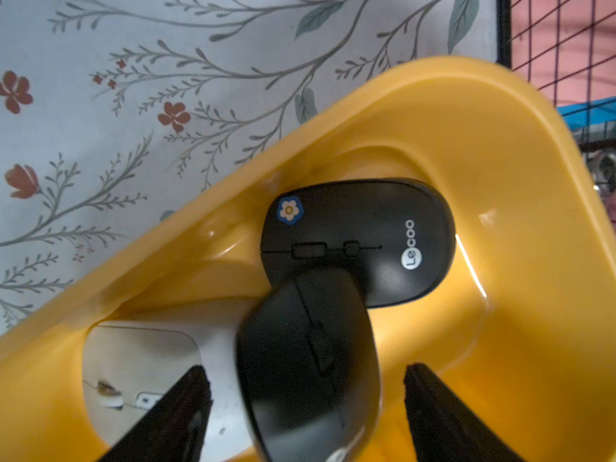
Tell me the sideways offset of the white mouse at pixel 143,360 relative to the end effector. Use centimeters. Digits only. Count left as positive. +6.4
In the wrist camera image, what side-to-side and up-down translation aligns the tool tip with the box at pixel 535,132? Use centimeters. Digits only. Positive means left and up. (-7.4, +7.7)
Estimate how much forward motion is left before the fingertips come level with the box at pixel 535,132. Use centimeters. Digits only. 2.5
I want to touch the Lecoo mouse at pixel 367,239. How should I move, in my own frame? Use centimeters. Digits only. Use signs: + is left and up and forward. (-2.7, +3.5, +3.4)
